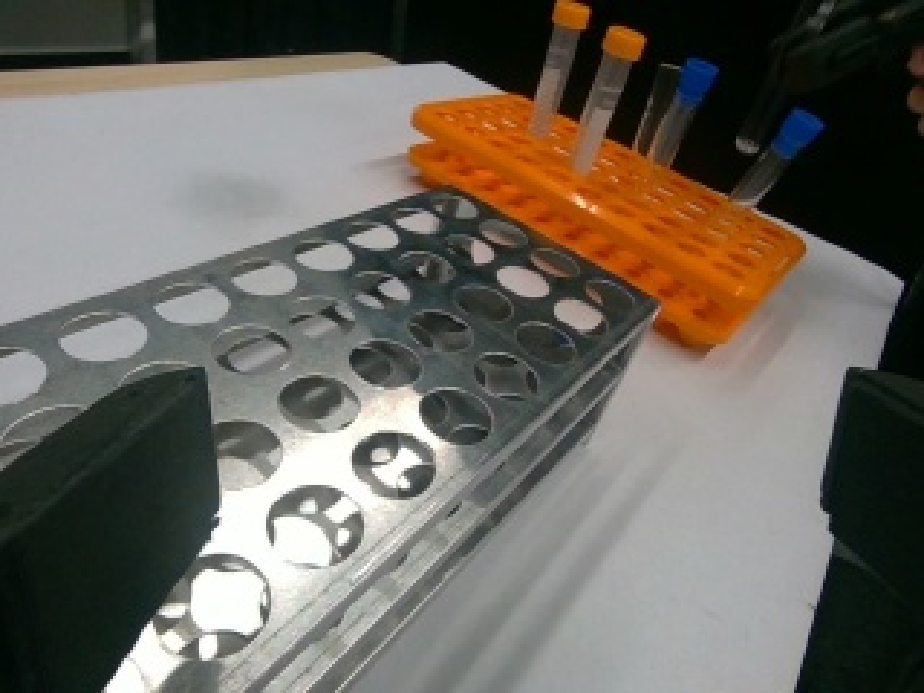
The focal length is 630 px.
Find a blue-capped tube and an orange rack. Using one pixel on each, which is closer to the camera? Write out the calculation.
Blue-capped tube: at (801, 128), depth ~ 29.8 cm
Orange rack: at (703, 252), depth ~ 34.1 cm
Compare the depths: 29.8 < 34.1
Answer: blue-capped tube
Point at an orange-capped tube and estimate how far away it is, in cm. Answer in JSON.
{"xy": [552, 79], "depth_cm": 39.0}
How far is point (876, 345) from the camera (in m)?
0.41
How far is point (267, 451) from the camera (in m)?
0.13
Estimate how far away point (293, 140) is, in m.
0.43
